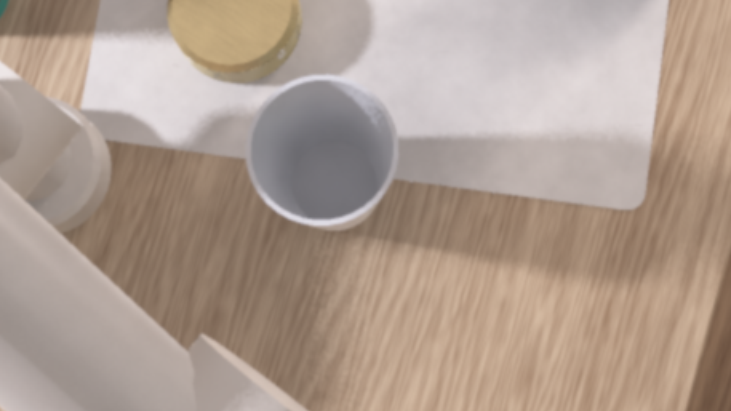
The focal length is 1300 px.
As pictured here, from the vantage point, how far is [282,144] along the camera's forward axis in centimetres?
79.8

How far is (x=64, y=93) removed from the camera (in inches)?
33.95

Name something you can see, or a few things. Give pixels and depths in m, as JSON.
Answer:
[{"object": "can", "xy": [234, 13], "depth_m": 0.829}, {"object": "cup", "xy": [322, 151], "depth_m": 0.844}]

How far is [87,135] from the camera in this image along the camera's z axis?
820 millimetres

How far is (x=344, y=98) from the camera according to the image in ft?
2.508

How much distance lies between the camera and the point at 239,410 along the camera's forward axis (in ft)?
1.271

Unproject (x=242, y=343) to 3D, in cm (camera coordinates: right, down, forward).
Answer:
(-7.9, 8.9, 83.1)

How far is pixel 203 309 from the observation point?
83.5cm

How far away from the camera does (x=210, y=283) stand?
2.748 ft

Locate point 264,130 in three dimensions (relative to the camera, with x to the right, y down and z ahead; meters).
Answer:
(-0.059, -0.044, 0.757)

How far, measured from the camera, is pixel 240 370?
0.394m
